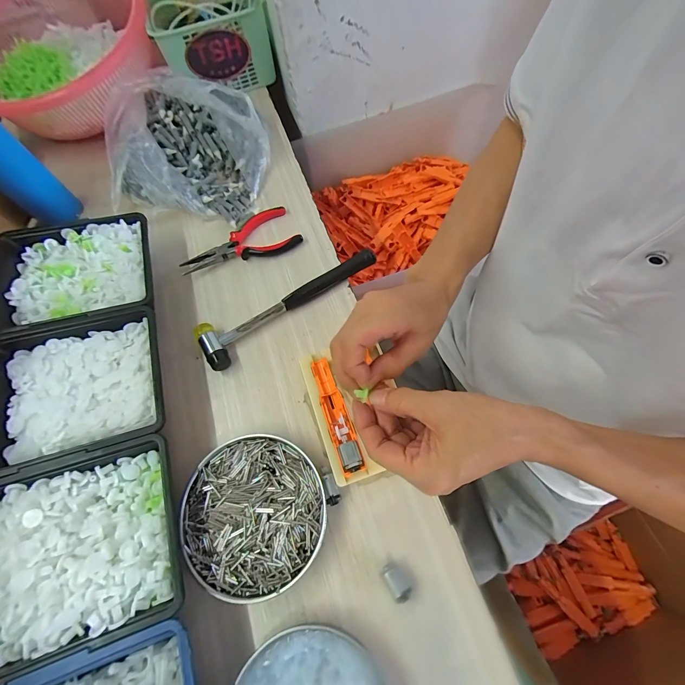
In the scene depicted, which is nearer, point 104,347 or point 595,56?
point 595,56

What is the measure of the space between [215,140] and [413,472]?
558 mm

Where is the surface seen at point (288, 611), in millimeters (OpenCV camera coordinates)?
(-48, 238, 293)

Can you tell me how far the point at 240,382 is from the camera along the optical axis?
0.378m

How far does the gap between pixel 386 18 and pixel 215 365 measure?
0.602 meters

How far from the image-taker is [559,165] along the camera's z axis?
0.251 meters

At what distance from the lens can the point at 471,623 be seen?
276 millimetres

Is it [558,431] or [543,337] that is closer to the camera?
[558,431]

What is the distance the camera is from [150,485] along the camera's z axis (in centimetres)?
30.5

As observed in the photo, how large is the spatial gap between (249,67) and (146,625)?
0.768 meters

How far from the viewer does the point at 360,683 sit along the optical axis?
0.255 meters

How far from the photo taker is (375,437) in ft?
0.823

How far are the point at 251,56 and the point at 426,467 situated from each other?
0.700 meters

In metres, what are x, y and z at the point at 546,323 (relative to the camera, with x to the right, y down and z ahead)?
(0.207, -0.019, 0.335)

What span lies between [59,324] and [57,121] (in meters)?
0.404

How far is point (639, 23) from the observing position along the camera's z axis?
0.584 ft

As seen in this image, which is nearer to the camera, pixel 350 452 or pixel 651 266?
pixel 651 266

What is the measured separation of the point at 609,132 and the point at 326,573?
39.9cm

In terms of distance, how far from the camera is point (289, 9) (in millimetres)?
469

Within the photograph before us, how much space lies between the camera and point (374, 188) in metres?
0.733

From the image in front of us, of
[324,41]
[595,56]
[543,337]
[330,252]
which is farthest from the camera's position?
[324,41]

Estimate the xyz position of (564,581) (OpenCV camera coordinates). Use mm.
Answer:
(441, 475, 656)

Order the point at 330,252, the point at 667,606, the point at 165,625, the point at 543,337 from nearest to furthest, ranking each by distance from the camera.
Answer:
1. the point at 165,625
2. the point at 543,337
3. the point at 330,252
4. the point at 667,606
